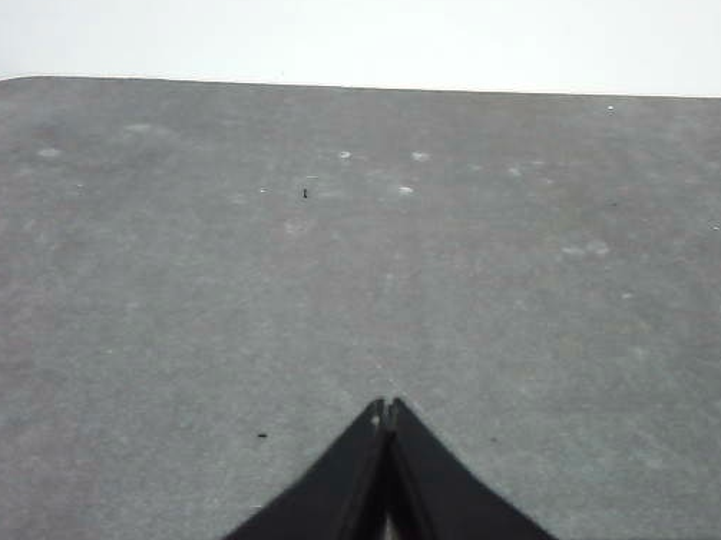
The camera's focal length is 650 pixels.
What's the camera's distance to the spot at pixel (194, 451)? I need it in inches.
about 10.9 inches
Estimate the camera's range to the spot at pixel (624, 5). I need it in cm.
about 69.3 centimeters
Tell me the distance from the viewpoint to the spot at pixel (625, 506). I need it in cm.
about 25.6 centimeters
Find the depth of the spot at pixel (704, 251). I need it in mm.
about 435 millimeters
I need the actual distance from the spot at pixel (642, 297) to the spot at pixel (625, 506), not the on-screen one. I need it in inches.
about 6.5 inches
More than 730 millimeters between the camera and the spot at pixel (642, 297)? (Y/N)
N
